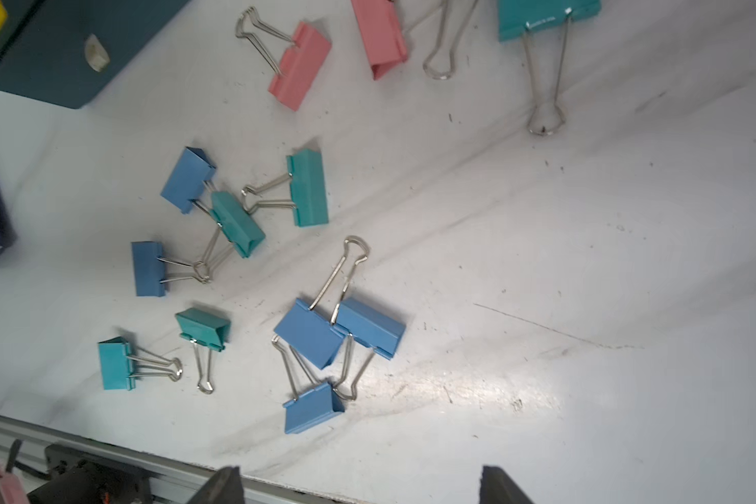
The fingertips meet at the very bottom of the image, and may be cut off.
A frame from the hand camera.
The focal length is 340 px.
How far ahead of your fingertips is the blue clip near column 194, row 169, counting only the way the gripper faces?
=> 242 millimeters along the approach axis.
gripper has to go right for the pink binder clip near column 303, row 58? Return a boolean.
=> False
In which lateral direction, left or right, does the blue clip near column 194, row 169 sit relative to the gripper?
=> Left.
For alignment with the pink binder clip near column 303, row 58, how much vertical motion in the tool frame does the gripper need?
=> You need 116 millimeters up.
How far in front of the tool tip does the pink binder clip near column 303, row 58 sit along the gripper's pointing direction, ignoring sideways offset?
=> Close to 223 millimeters.
